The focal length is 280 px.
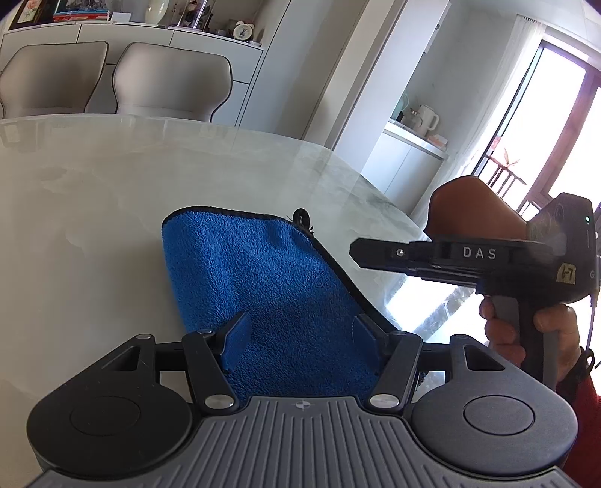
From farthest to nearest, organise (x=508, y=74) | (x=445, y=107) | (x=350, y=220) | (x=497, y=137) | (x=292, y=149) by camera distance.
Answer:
(x=445, y=107), (x=497, y=137), (x=508, y=74), (x=292, y=149), (x=350, y=220)

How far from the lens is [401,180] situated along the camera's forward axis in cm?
190.6

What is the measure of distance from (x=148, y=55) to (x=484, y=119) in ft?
6.949

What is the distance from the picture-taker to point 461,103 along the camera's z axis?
5.741 ft

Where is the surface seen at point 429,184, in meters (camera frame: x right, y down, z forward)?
(1.048, -0.566, 2.069)

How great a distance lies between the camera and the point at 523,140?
1530mm

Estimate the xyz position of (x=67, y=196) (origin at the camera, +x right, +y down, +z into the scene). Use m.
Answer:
(-0.226, -0.056, 0.196)

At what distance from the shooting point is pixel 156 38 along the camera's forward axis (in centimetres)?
76.0

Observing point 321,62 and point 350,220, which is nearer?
point 350,220

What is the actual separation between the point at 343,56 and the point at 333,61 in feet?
0.201

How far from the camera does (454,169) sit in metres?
1.868

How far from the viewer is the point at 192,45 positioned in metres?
0.860

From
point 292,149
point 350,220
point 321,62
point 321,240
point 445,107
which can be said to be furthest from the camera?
point 445,107

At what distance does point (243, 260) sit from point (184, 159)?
0.225m

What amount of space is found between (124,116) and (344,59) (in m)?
1.190

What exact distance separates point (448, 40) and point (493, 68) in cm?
49.9

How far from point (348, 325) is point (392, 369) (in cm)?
10.9

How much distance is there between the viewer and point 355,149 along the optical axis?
52.78 inches

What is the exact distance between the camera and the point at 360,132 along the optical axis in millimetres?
1275

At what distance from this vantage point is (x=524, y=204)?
1580 mm

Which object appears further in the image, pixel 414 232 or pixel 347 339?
pixel 414 232

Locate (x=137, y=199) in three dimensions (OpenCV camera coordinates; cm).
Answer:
(-16.0, -5.3, 23.7)

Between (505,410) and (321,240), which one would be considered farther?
(321,240)
